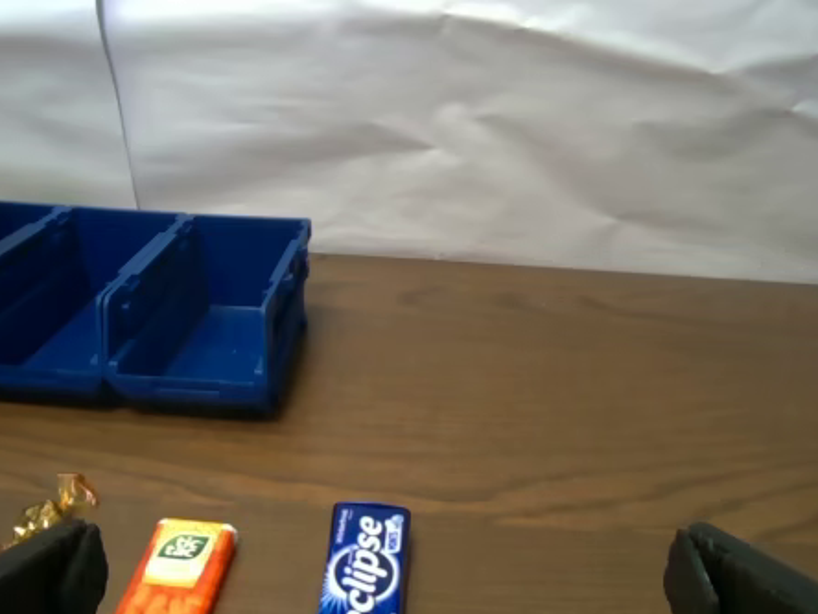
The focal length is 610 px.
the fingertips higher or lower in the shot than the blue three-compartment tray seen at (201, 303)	Lower.
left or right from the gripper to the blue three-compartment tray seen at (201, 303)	Left.
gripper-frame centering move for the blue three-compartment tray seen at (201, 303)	16 centimeters left; 13 centimeters down.
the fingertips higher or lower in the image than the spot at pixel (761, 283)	Lower.
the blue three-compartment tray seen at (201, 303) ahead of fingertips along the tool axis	37 centimeters.
